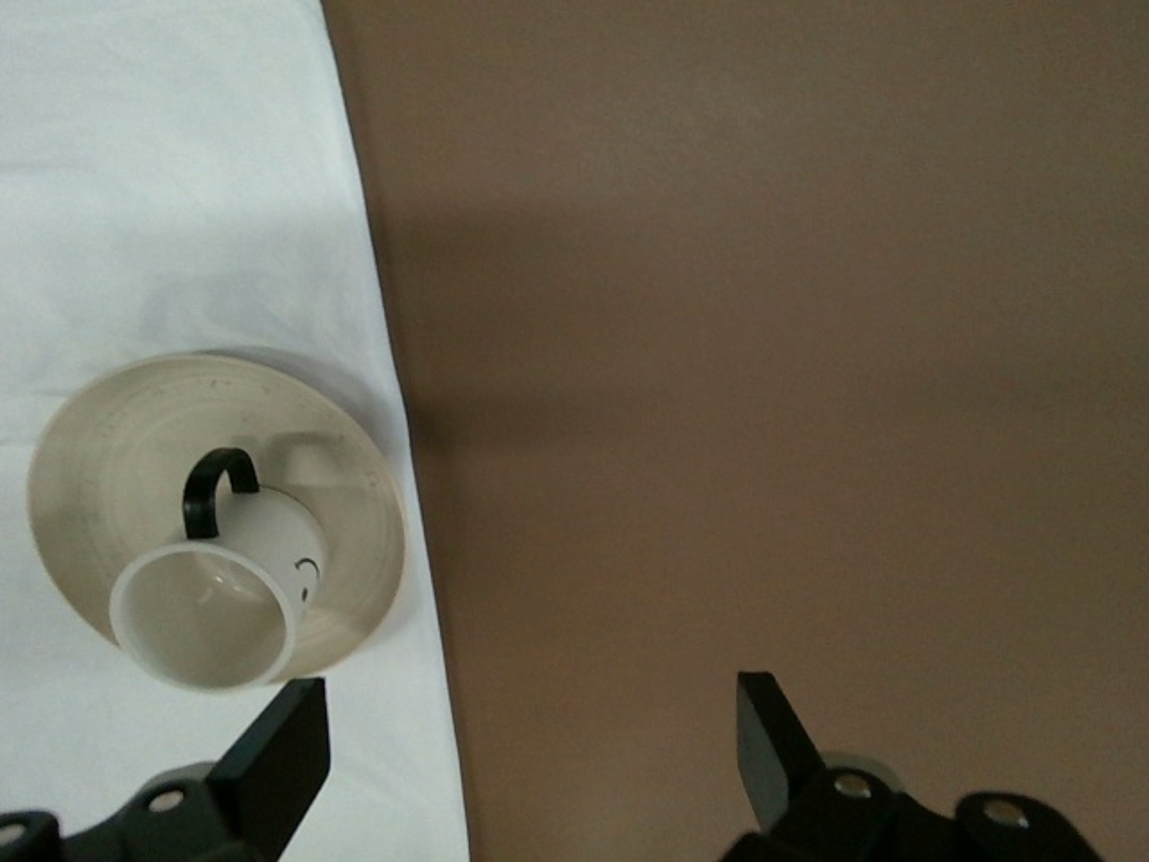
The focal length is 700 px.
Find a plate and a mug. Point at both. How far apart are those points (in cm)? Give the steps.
Plate: at (108, 451), depth ≈ 42.0 cm
Mug: at (207, 613), depth ≈ 44.4 cm
Difference in the image plane ≈ 11.5 cm
Depth difference = 44.4 − 42.0 = 2.4 cm
Total distance = √(difference in the image plane² + depth difference²) = √(11.5² + 2.4²) = 11.7 cm
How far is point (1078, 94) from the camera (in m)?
0.389
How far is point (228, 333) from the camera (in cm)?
40.7
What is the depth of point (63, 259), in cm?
38.9
